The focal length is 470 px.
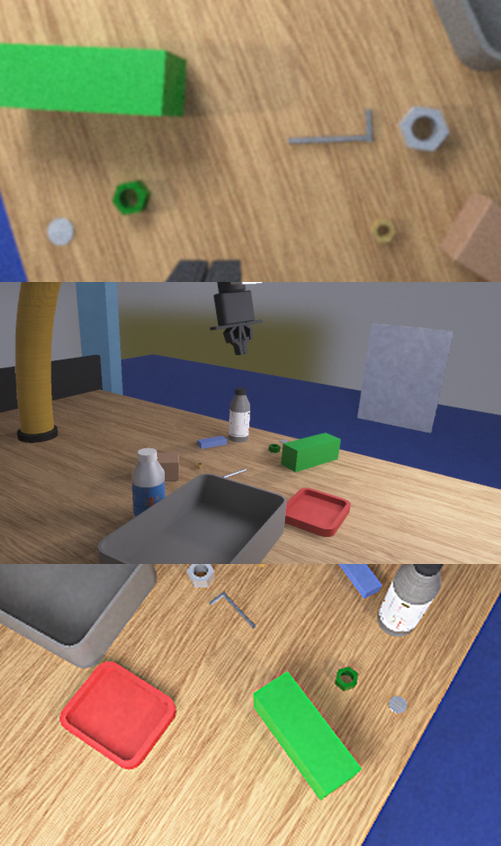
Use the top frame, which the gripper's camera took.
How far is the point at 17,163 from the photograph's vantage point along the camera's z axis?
1.401ft

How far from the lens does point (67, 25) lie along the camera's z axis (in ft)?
1.36

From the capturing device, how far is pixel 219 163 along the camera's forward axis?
1.303 ft

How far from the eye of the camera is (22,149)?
16.77 inches

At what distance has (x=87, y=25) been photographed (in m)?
0.41

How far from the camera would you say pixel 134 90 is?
1.156 ft

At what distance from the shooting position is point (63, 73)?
1.185 feet

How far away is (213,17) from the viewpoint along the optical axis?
1.294 ft

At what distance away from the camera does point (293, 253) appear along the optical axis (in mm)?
389
